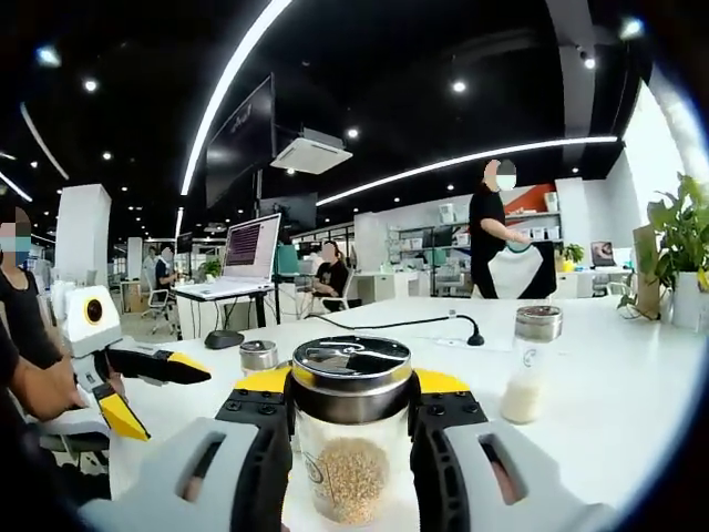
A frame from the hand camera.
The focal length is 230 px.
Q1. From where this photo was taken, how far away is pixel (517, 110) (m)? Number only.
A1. 1.96

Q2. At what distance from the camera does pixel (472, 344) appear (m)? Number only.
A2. 0.48

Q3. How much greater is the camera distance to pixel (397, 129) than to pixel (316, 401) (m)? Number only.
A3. 2.74

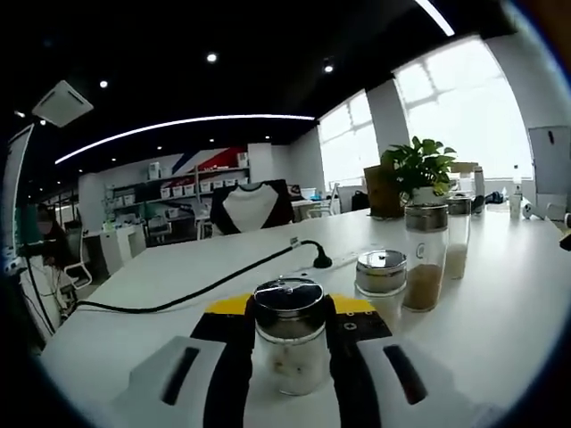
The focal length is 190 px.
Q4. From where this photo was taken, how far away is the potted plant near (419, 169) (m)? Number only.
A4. 0.67

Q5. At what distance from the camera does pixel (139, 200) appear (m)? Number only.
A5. 3.58

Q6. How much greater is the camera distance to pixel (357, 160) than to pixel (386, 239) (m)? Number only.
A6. 2.72

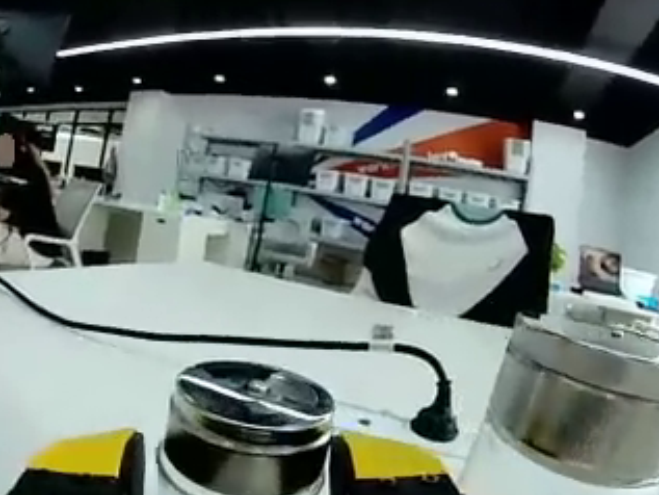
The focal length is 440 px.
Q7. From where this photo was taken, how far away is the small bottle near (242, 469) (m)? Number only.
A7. 0.09

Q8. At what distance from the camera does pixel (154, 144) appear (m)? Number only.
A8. 4.89

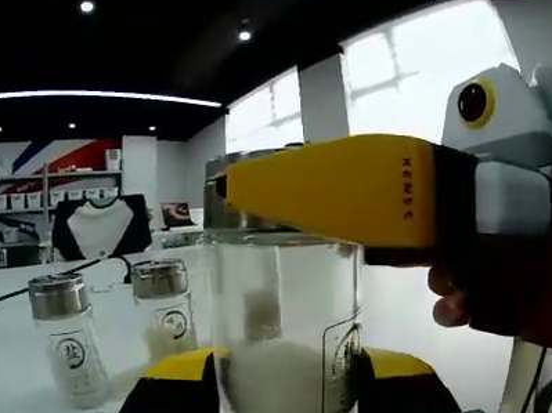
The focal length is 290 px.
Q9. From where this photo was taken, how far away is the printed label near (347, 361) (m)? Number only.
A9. 0.08

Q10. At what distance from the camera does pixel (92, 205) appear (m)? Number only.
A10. 1.11

